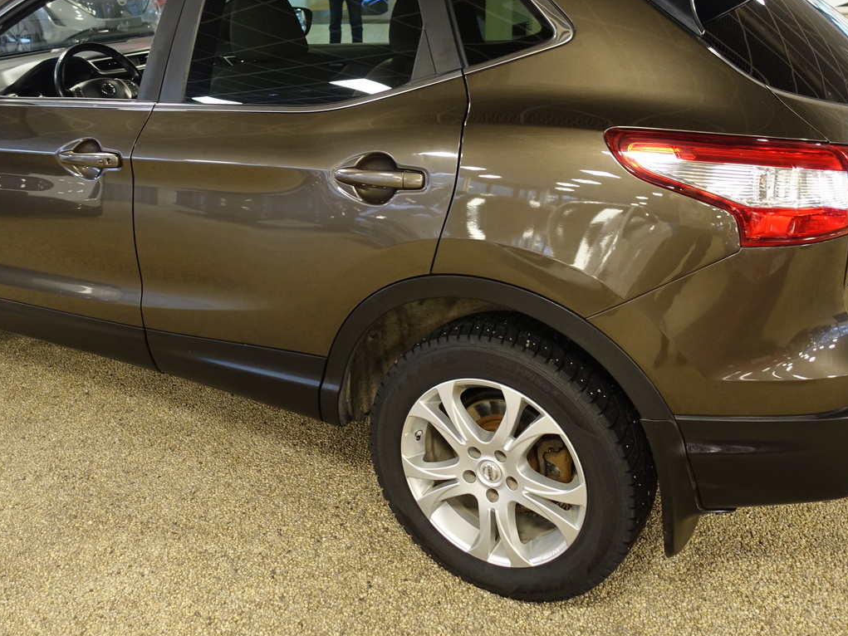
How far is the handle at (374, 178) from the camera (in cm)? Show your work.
Opposite edges: (335, 177), (424, 180)
Actual span ≈ 20.5 cm
Span in the image = √((424 − 335)² + (180 − 177)²) = 89 px
Focal length ≈ 900 px
Distance = focal length × actual span ÷ span in the image = 900 × 20.5 ÷ 89 = 207.3 cm
